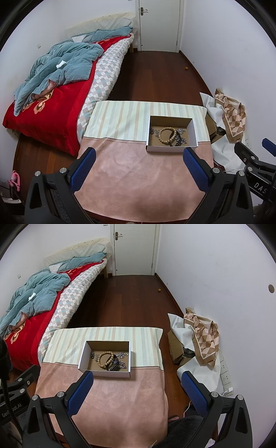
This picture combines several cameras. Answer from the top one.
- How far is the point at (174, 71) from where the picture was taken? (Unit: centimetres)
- 147.6 cm.
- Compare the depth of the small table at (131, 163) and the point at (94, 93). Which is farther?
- The point at (94, 93).
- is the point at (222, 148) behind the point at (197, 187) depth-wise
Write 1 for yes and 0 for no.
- 1
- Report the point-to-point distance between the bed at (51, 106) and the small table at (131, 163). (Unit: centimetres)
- 53.4 cm.
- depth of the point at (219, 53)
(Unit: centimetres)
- 73.9 cm.
